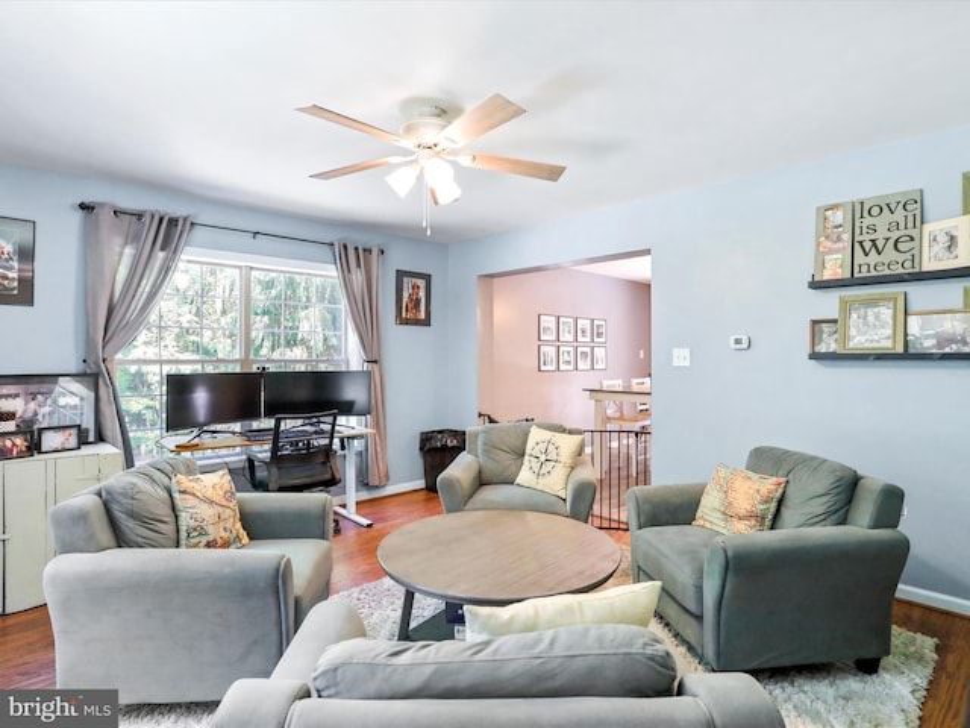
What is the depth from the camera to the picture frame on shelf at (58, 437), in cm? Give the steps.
Edges: (35, 441), (81, 437)
True size parallel to the image plane ≈ 27.7 cm
Size in pixels = sqrt((81 - 35)^2 + (441 - 437)^2) = 46 px
Focal length ≈ 530 px
Depth = focal length * true size / size in pixels = 530 * 27.7 / 46 = 319.2 cm
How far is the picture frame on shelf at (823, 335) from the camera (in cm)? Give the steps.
Edges: (823, 318), (823, 353)
True size parallel to the image plane ≈ 21.0 cm
Size in pixels = 353 - 318 = 35 px
Depth = focal length * true size / size in pixels = 530 * 21.0 / 35 = 318.0 cm
